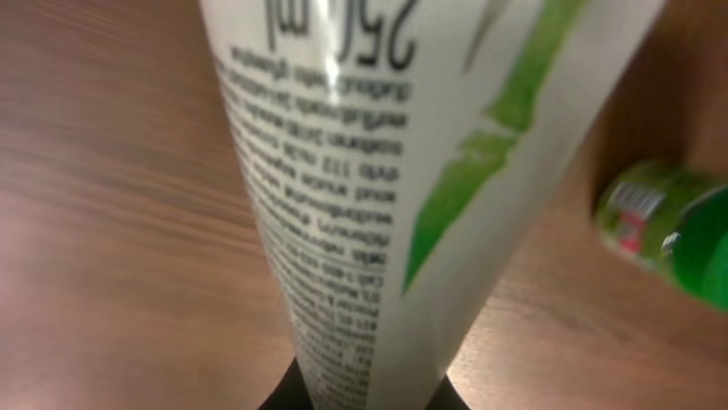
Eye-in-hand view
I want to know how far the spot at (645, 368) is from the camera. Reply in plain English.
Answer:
Seen from the camera, the spot at (645, 368) lies at a depth of 0.318 meters.
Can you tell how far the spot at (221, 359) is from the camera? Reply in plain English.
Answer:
As far as I can tell, the spot at (221, 359) is 0.269 meters from the camera.
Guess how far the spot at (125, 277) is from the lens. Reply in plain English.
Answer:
From the viewpoint of this photo, the spot at (125, 277) is 0.241 meters away.
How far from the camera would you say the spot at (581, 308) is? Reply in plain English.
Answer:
Along the camera's viewing axis, the spot at (581, 308) is 0.290 meters out.
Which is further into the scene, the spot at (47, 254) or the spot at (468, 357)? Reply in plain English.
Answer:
Of the two, the spot at (47, 254) and the spot at (468, 357), the farther is the spot at (468, 357).
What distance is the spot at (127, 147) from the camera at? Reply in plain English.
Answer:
The photo places the spot at (127, 147) at a depth of 0.216 meters.
